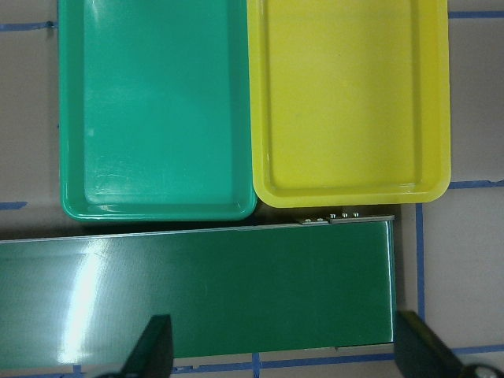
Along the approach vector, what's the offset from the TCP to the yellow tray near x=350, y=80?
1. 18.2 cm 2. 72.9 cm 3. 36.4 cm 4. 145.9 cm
3. 36.4 cm
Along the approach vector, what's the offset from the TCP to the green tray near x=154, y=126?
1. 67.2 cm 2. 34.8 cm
2. 34.8 cm
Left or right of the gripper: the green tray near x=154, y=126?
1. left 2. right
1. left
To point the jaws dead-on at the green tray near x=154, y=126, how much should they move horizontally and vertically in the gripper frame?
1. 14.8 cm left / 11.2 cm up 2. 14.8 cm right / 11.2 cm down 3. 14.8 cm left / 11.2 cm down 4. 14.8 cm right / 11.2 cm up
1. 14.8 cm left / 11.2 cm up
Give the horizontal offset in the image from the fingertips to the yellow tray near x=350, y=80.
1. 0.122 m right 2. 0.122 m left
1. 0.122 m right
